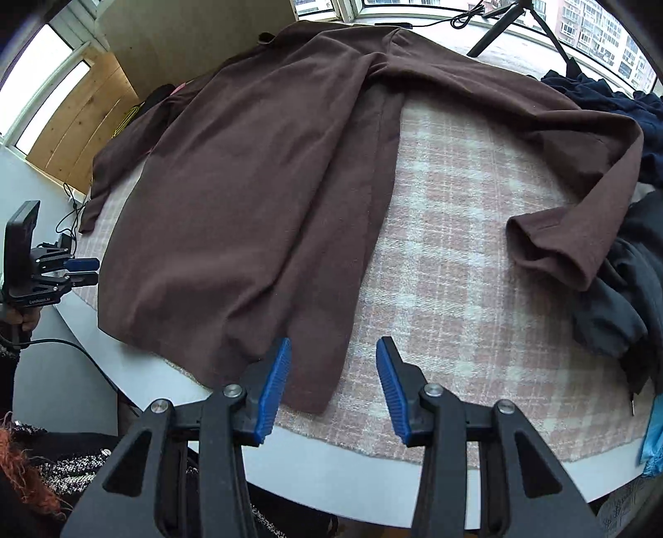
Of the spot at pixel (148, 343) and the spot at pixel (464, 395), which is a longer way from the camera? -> the spot at pixel (148, 343)
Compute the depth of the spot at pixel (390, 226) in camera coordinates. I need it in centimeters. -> around 21.3 centimeters
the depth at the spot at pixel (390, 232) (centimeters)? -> around 21.1 centimeters
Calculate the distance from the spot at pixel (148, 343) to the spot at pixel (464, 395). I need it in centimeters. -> around 30.4 centimeters
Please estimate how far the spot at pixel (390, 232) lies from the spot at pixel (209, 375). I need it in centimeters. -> around 19.7 centimeters
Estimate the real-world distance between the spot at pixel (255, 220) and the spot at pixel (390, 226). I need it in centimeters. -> around 11.7 centimeters
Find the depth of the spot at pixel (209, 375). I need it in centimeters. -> around 18.6 centimeters
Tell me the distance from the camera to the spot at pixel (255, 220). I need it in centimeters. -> around 21.4 centimeters
